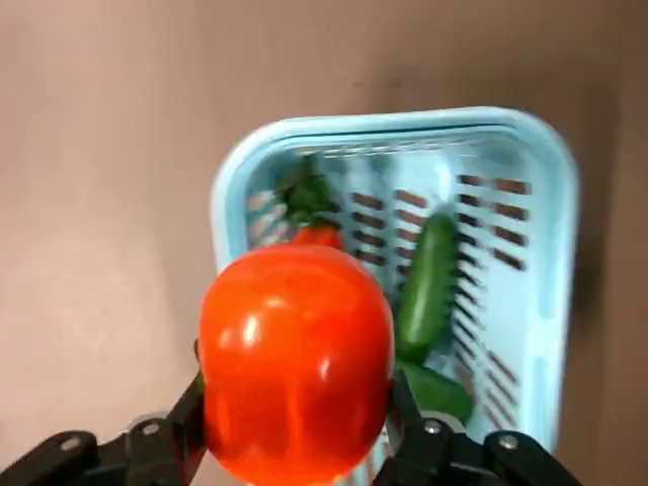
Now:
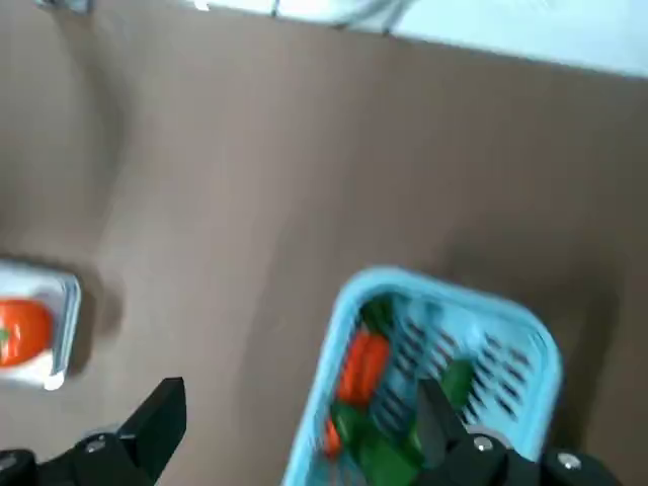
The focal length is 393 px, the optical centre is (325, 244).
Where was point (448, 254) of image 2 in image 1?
[377, 83]
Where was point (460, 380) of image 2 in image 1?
[441, 245]
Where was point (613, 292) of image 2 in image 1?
[613, 54]
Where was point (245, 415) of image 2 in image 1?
hidden
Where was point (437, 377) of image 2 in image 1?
[413, 248]
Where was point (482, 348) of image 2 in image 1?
[459, 196]
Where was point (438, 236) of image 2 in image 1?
[356, 61]
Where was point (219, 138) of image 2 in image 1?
out of view
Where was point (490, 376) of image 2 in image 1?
[479, 227]
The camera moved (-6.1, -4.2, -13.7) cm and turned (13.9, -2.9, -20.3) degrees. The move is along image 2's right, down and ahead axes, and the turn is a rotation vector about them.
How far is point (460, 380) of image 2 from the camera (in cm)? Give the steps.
In image 1: (441, 245)
Lens distortion: small
Corrected for the turn = (441, 245) rotated by (-13.9, 2.9, 20.3) degrees = (443, 388)
Shift in x = 443 - 460 = -17 px
Pixels from centre = 443 - 325 = 118 px
Depth = (focal length · move right - pixels from centre · move ahead) / shift = (393 · (-6.1) - 118 · (-13.7)) / (-17) = (-2397.3 - (-1616.6)) / (-17) = -780.7 / (-17) = 45.9 cm
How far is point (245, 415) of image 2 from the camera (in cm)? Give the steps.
In image 1: hidden, so can't triangulate
Depth by eye ≈ 51.3 cm
